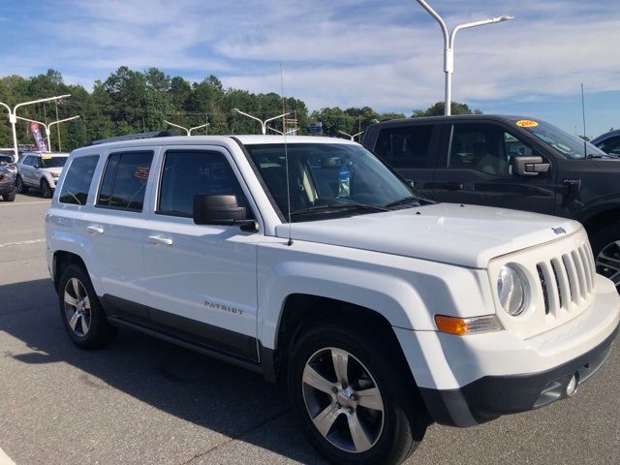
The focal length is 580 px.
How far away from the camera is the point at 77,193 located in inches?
213

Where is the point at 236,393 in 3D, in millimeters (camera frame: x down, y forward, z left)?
(1180, 4258, 535)

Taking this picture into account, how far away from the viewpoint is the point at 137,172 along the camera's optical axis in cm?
465

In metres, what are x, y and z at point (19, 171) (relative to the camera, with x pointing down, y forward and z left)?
(-2.75, 26.47, 13.19)

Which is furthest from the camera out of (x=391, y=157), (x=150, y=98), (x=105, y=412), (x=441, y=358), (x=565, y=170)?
(x=150, y=98)

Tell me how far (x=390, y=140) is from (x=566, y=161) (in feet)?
7.05

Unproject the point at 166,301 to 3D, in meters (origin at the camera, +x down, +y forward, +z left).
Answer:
(0.50, 4.19, 1.03)

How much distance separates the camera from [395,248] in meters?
2.94

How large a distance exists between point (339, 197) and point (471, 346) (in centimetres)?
165

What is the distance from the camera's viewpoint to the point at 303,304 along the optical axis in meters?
3.35

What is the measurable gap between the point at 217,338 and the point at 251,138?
142cm

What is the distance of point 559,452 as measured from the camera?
3238 mm

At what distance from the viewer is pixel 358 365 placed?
3094mm

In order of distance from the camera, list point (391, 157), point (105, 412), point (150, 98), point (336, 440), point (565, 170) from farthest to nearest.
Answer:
point (150, 98)
point (391, 157)
point (565, 170)
point (105, 412)
point (336, 440)

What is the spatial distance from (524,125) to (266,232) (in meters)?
3.97

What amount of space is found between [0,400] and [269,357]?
2205mm

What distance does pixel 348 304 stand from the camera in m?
3.08

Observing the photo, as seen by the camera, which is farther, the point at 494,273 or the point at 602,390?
the point at 602,390

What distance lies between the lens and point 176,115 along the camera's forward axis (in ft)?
90.2

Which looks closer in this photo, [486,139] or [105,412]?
[105,412]

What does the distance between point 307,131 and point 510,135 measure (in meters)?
2.59

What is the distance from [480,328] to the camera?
8.71 feet
